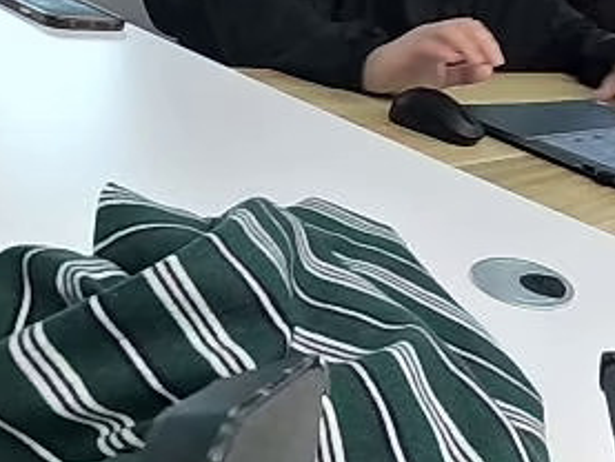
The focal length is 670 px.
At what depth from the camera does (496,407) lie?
0.683 feet

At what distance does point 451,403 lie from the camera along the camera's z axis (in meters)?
0.196

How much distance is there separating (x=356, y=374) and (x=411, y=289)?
10.2cm

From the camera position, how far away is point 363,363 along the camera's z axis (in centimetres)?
19.3

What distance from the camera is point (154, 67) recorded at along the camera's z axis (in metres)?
0.746

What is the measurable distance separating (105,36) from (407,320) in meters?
0.687

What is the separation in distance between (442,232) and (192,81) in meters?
0.371

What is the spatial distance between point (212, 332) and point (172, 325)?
1.1 cm

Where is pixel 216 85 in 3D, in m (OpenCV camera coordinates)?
(-0.082, -0.135, 0.716)

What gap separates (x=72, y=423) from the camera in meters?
0.187

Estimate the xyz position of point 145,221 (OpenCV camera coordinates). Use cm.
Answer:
(-5.3, -0.2, 24.6)

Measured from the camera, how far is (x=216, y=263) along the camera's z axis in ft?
0.679

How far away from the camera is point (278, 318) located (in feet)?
0.675

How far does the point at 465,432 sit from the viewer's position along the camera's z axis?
0.617 ft

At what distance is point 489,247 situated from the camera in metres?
0.417

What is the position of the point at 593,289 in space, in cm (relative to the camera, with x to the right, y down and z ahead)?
(16.6, 3.2, 37.5)
